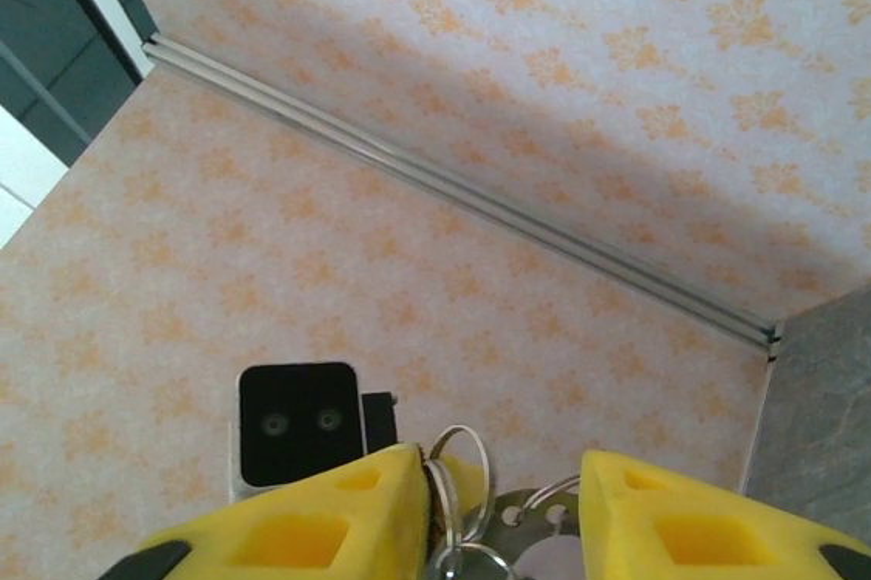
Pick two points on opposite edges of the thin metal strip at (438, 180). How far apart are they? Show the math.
Physical size ≈ 94.5 cm
Edge pixels: (146, 43), (769, 336)
Size in pixels = sqrt((769 - 146)^2 + (336 - 43)^2) = 688 px
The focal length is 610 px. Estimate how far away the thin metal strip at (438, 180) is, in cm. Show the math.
Depth = focal length * physical size / size in pixels = 610 * 94.5 / 688 = 83.8 cm
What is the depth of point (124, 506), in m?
0.656
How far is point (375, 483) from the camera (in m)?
0.079
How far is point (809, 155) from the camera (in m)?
0.541
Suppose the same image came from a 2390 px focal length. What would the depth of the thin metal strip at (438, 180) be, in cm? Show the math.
Depth = focal length * physical size / size in pixels = 2390 * 94.5 / 688 = 328.3 cm
